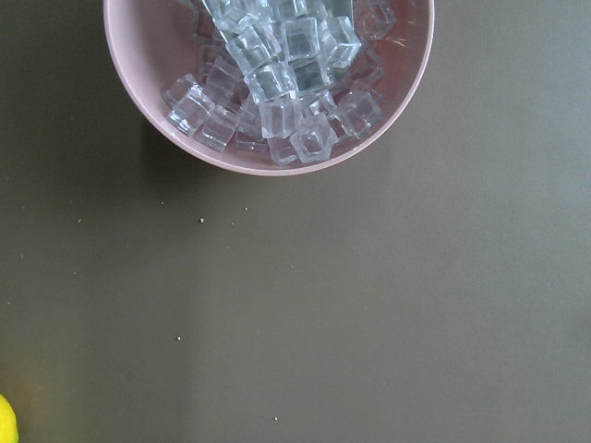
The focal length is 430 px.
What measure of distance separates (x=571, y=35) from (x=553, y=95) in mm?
55

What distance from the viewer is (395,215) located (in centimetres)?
36.2

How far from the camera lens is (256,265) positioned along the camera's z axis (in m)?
0.357

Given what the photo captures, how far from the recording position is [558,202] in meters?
0.369

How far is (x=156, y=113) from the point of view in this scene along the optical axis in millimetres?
267

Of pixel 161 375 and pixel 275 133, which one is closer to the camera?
pixel 275 133

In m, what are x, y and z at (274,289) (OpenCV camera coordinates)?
(-0.018, 0.058, 0.358)

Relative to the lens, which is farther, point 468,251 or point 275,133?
point 468,251

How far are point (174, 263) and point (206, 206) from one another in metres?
0.054

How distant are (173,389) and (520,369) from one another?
29.7 centimetres

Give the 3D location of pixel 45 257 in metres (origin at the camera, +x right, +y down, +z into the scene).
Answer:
(-0.204, 0.030, 0.347)

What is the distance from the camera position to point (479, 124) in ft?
1.197

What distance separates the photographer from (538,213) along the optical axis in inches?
14.52

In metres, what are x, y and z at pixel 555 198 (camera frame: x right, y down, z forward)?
(0.224, -0.018, 0.369)

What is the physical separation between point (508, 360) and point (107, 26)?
0.396 m

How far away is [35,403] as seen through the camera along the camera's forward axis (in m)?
0.348

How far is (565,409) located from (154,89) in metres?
0.426

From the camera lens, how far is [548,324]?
0.371 meters

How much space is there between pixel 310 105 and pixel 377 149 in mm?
99

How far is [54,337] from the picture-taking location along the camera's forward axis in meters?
0.349
